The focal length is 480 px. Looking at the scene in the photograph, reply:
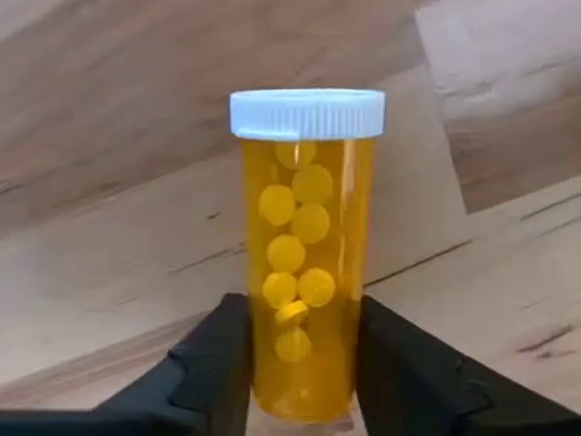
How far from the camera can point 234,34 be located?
0.296 feet

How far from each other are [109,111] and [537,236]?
0.308ft

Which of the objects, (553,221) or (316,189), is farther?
(553,221)

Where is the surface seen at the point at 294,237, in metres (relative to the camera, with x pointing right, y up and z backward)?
(0.001, -0.004, -0.084)

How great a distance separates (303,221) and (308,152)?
1.2 cm

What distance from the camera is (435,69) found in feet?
0.310

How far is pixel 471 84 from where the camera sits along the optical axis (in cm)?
9.6

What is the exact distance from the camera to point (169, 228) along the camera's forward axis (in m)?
0.100

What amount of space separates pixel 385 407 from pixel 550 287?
0.175ft

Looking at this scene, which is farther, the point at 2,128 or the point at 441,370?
the point at 2,128

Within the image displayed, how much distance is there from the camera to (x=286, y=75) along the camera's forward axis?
0.093 meters

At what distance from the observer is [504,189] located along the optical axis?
102 millimetres

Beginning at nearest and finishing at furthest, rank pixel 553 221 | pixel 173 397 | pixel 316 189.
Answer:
pixel 173 397 → pixel 316 189 → pixel 553 221

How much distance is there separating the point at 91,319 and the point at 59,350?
0.012 m

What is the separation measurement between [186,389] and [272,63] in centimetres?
6.2

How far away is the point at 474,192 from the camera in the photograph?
0.102 m

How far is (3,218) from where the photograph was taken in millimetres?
97

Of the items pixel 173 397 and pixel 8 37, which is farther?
pixel 8 37

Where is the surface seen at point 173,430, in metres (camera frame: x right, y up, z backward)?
(-0.010, -0.018, -0.039)

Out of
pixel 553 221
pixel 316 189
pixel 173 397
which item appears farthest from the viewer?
pixel 553 221

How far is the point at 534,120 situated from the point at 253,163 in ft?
0.192

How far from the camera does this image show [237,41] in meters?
0.091

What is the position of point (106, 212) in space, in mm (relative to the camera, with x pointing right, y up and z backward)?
(-39, 1, -98)
